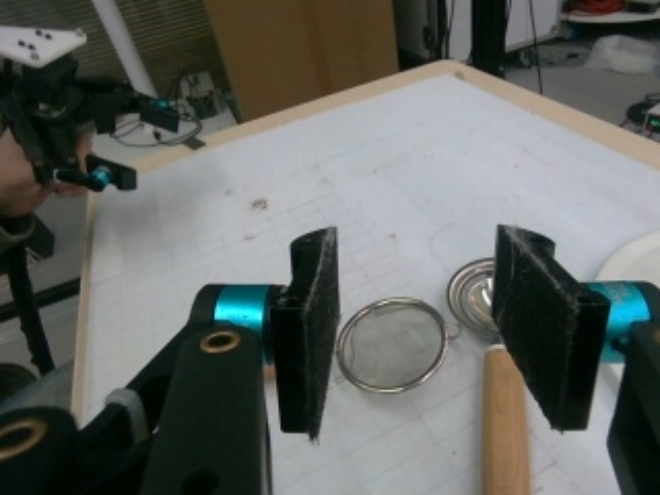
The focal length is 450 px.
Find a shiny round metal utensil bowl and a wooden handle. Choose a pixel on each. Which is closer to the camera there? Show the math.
Shiny round metal utensil bowl: pixel (469, 287), depth ~ 31.3 cm
Wooden handle: pixel (506, 434), depth ~ 22.3 cm
Comparison: 22.3 < 31.3
Closer: wooden handle
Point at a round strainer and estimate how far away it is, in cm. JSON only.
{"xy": [390, 349], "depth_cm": 29.7}
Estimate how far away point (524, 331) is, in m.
0.094
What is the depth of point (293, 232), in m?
0.415
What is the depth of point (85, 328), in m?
0.363
